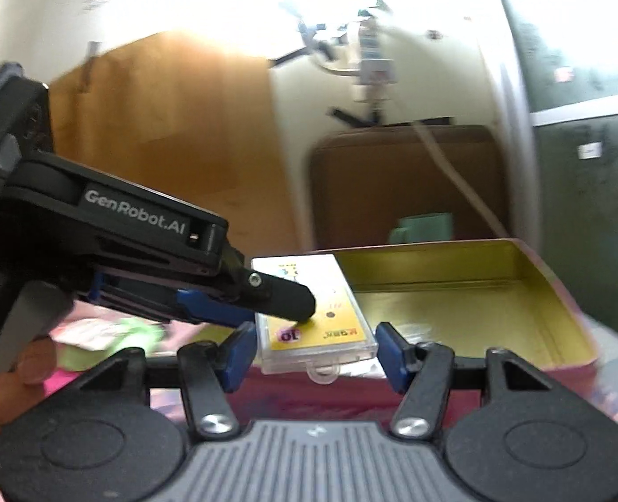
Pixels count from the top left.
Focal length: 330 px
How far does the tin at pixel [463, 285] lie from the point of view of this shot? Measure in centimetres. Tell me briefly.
Depth: 42.4 cm.
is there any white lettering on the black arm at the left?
yes, it says genrobot.ai in white.
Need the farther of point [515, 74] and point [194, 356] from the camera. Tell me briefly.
Point [515, 74] is deeper.
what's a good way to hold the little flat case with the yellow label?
grip it lightly by its two side edges so the clear plastic doesn't crack.
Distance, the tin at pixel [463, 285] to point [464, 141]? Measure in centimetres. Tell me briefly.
My estimate is 26.4 cm.
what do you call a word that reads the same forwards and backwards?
it's called a palindrome, like 'level'.
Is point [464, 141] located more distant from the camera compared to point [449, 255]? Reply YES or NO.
YES
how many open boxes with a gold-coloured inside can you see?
just one
